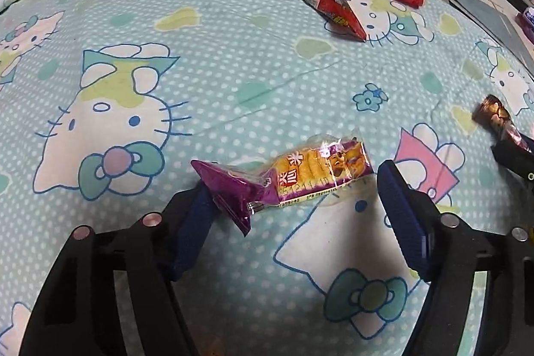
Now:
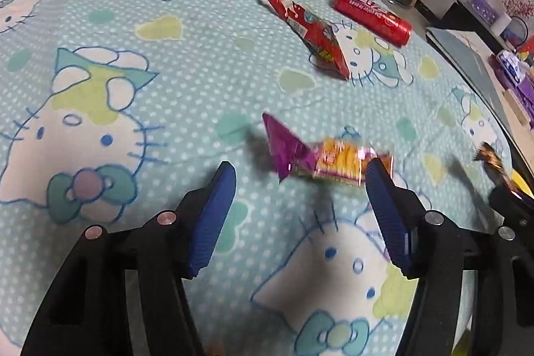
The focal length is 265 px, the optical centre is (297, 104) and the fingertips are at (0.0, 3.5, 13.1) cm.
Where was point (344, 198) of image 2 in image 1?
[371, 151]
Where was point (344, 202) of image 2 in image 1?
[371, 155]
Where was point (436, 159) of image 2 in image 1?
[465, 110]
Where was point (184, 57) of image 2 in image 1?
[202, 39]
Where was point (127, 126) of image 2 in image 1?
[153, 106]
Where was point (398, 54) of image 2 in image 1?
[416, 14]
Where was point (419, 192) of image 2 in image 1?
[450, 143]
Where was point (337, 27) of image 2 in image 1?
out of view
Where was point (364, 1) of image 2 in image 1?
out of view
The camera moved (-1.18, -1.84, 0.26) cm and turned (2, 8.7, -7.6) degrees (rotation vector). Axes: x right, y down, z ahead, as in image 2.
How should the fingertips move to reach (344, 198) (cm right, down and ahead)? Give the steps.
In image 1: (371, 151)
Lens distortion: too large to triangulate
Estimated depth ≈ 13.8 cm
Right of the camera ≈ 2.6 cm
Down from the camera ≈ 5.2 cm
From the fingertips = (right, down, depth) - fingertips = (2.6, 5.2, 13.8) - (0.0, 3.5, 13.1) = (2.6, 1.7, 0.7) cm
Would closing now pinch that exact spot? no
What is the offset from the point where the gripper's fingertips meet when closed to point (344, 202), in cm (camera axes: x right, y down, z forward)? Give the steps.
In image 1: (371, 155)
Lens distortion: too large to triangulate
Estimated depth ≈ 13.6 cm
Right of the camera ≈ 2.6 cm
Down from the camera ≈ 5.4 cm
From the fingertips = (right, down, depth) - fingertips = (2.6, 5.4, 13.6) - (0.0, 3.5, 13.1) = (2.6, 1.9, 0.5) cm
Would closing now pinch that exact spot? no
